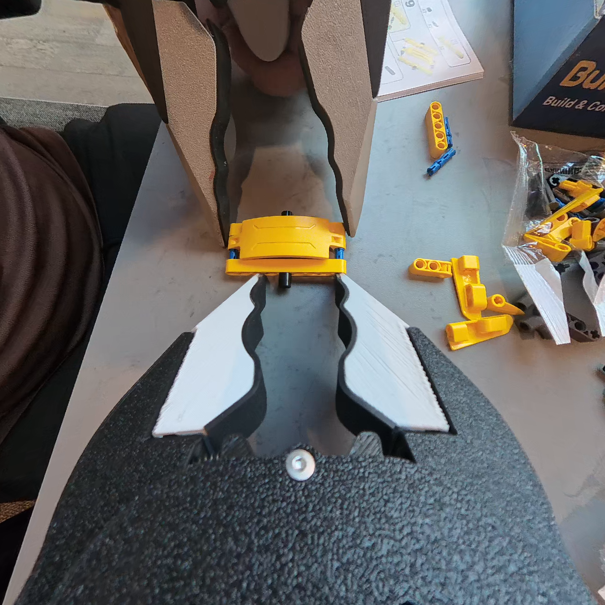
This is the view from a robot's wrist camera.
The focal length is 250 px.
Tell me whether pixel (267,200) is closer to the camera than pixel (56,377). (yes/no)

yes

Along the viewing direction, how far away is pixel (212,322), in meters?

That's 0.097 metres.

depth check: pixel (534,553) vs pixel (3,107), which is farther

I think pixel (3,107).

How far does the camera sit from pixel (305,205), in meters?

Its depth is about 0.167 metres.

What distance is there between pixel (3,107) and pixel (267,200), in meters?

They're about 1.669 metres apart.

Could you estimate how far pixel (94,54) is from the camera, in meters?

Roughly 1.116 metres from the viewpoint.

